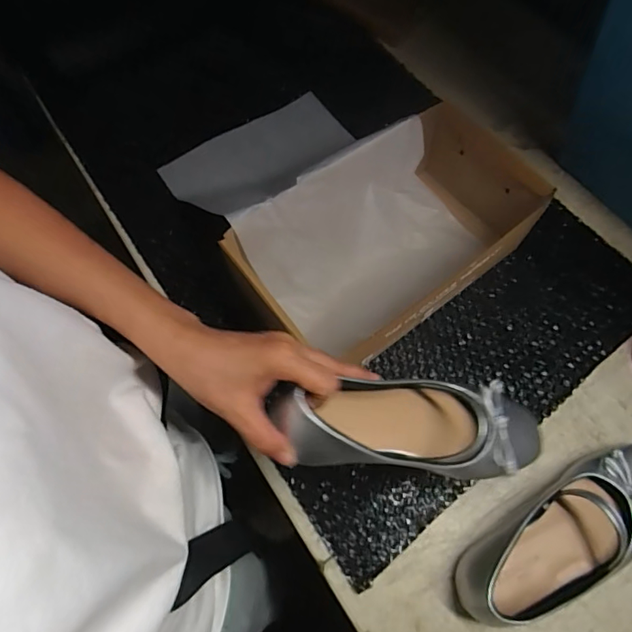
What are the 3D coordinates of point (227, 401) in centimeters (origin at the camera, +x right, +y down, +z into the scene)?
(-6.0, 5.8, 32.5)

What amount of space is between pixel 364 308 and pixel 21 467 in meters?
0.409

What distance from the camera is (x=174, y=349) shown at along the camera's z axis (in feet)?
1.061

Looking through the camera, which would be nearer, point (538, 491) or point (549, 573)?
point (549, 573)

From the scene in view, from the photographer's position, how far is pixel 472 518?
18.50 inches

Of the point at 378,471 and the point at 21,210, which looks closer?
the point at 21,210

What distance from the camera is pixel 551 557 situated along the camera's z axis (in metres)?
0.436

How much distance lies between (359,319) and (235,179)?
248 mm

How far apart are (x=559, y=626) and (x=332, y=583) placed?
0.684ft

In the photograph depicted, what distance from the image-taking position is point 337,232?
550 mm

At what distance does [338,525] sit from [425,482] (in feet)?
0.318

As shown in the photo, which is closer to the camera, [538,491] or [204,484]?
[204,484]

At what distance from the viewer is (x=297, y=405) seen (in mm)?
327

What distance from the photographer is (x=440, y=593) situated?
447 millimetres

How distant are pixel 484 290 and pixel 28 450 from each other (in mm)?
490

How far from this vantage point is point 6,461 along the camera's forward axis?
19.8cm

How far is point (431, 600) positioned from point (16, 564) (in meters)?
0.383

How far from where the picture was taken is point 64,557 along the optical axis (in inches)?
7.95

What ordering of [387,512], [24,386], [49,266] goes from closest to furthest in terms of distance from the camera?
[24,386]
[49,266]
[387,512]

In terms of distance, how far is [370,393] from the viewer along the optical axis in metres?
0.403

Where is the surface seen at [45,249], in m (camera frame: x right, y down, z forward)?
(-0.183, -0.046, 0.318)

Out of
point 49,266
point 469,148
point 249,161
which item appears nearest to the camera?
point 49,266

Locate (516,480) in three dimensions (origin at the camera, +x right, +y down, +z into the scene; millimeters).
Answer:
(205, 166, 481)
